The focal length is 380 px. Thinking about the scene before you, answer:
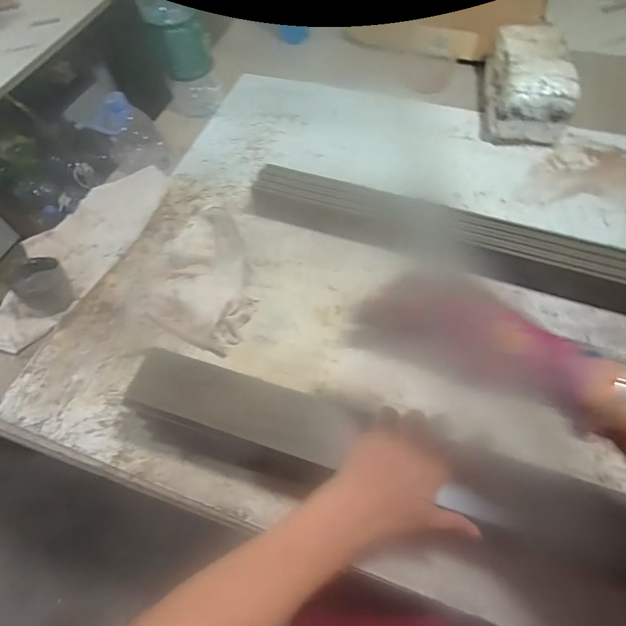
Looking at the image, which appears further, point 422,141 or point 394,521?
point 422,141

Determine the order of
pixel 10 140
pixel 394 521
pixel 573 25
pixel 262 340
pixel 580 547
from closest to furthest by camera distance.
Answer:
pixel 394 521 → pixel 580 547 → pixel 262 340 → pixel 573 25 → pixel 10 140

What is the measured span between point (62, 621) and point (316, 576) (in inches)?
52.11

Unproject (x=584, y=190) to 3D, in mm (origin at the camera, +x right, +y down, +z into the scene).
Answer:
(499, -225, 696)

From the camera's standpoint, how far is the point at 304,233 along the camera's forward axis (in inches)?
25.67

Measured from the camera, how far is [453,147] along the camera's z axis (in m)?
0.75

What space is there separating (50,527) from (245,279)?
1.36m

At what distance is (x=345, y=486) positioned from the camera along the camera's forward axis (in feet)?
1.00

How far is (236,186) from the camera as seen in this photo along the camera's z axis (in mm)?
714

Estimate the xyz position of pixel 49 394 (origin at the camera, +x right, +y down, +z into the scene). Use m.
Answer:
(-0.364, 0.112, 0.524)

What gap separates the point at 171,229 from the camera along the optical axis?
2.160 feet

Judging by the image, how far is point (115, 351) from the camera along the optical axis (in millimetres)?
551

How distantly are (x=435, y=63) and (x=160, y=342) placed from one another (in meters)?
0.82

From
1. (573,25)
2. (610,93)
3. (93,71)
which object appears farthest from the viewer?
(93,71)

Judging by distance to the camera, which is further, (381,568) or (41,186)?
(41,186)

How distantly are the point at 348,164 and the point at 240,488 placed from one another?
1.968ft

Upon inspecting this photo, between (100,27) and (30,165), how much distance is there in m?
0.66

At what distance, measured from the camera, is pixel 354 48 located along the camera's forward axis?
919mm

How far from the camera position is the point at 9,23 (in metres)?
1.14

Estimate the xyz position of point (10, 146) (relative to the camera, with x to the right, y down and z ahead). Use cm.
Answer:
(-95.5, -52.4, 119.6)

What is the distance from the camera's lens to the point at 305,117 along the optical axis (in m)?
0.81

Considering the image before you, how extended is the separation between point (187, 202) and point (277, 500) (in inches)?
20.91

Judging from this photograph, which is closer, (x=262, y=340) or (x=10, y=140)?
(x=262, y=340)
